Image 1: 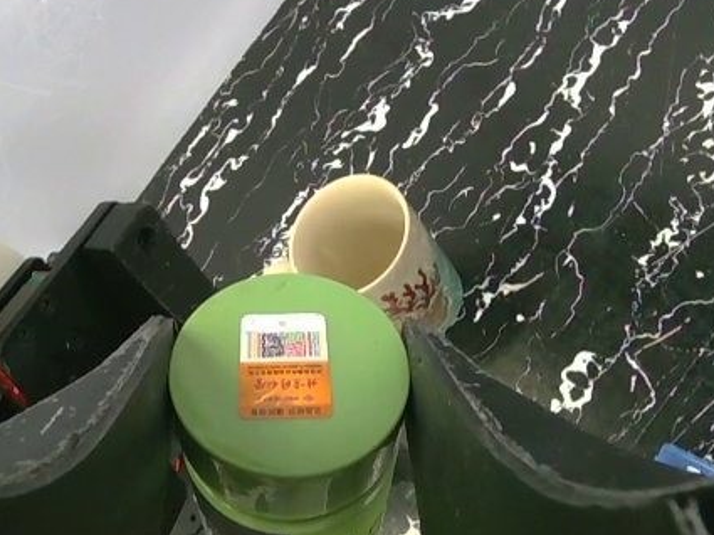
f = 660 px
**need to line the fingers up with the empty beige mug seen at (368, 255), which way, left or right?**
right

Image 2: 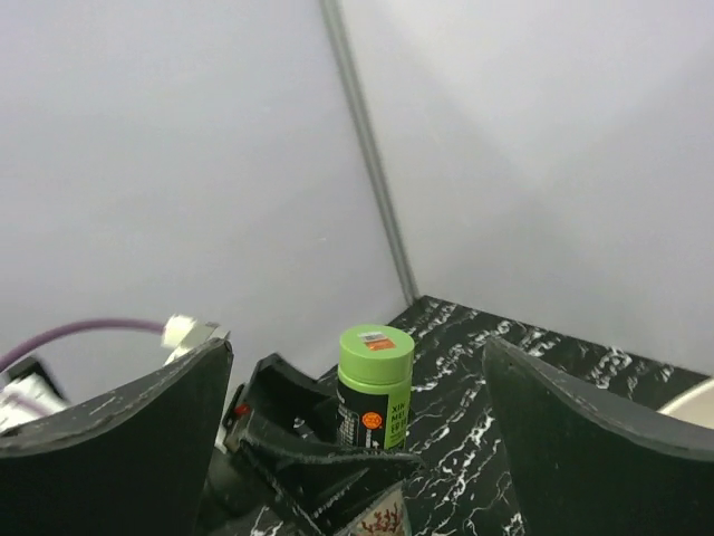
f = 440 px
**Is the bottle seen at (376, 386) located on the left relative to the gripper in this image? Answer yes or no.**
no

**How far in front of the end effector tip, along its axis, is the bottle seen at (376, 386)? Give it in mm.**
38

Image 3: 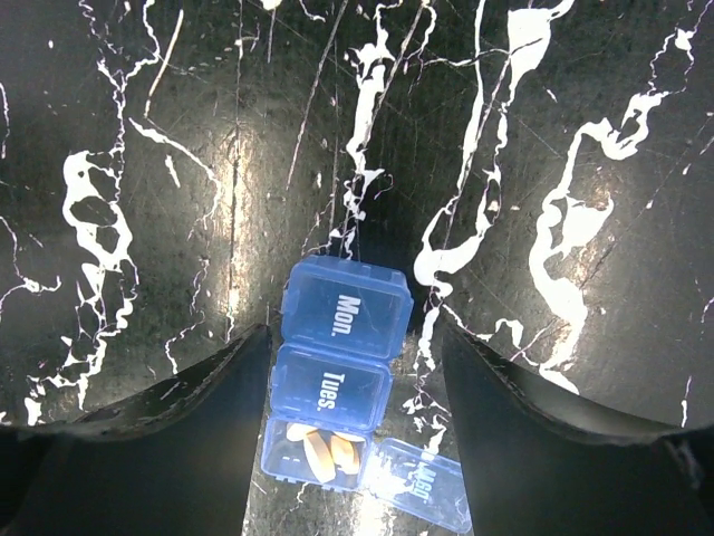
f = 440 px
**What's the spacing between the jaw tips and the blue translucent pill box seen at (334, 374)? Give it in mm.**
16

